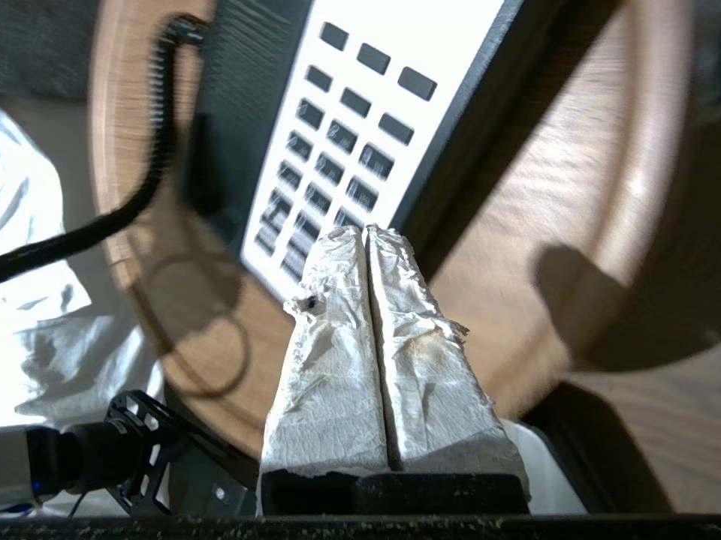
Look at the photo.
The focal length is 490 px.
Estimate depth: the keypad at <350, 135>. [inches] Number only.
7.6
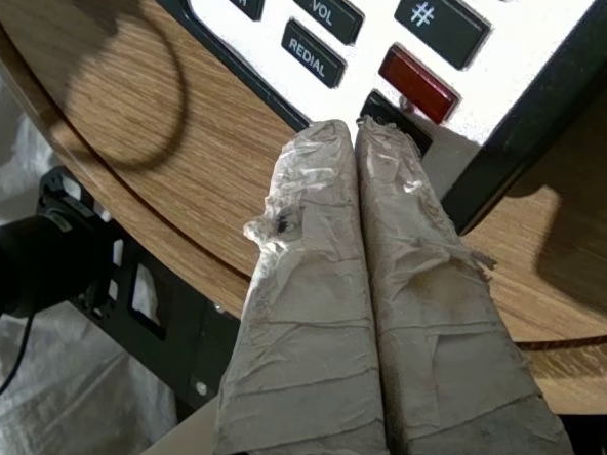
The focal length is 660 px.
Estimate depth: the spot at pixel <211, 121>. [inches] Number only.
8.5
